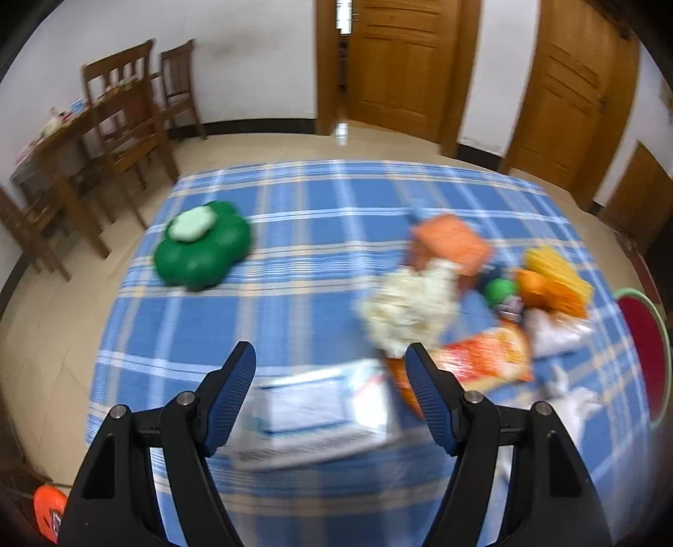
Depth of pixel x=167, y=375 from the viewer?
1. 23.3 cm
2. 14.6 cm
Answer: 2
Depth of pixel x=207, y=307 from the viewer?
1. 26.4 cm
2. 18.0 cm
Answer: 2
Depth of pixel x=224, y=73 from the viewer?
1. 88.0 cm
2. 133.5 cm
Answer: 2
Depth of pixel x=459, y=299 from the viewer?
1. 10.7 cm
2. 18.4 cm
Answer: 2
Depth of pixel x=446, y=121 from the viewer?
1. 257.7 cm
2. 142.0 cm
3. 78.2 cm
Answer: 2
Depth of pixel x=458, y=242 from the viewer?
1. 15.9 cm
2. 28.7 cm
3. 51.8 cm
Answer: 1
